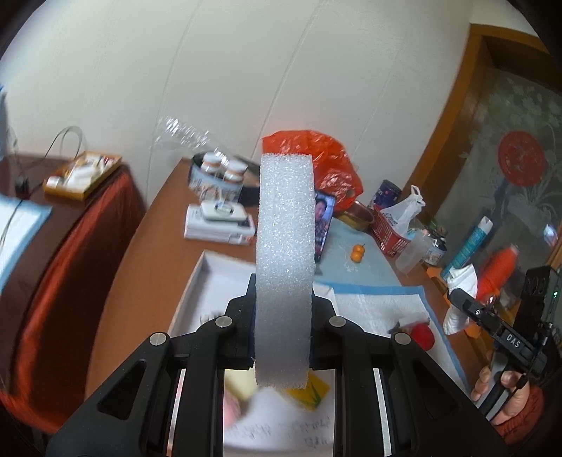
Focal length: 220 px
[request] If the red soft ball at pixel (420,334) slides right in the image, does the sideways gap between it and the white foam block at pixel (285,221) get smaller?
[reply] no
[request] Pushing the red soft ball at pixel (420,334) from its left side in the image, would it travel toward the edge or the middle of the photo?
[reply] the edge
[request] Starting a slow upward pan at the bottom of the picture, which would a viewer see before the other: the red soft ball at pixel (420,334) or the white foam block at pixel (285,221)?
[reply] the red soft ball
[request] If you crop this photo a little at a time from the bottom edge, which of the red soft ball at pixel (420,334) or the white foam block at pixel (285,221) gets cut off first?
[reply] the red soft ball
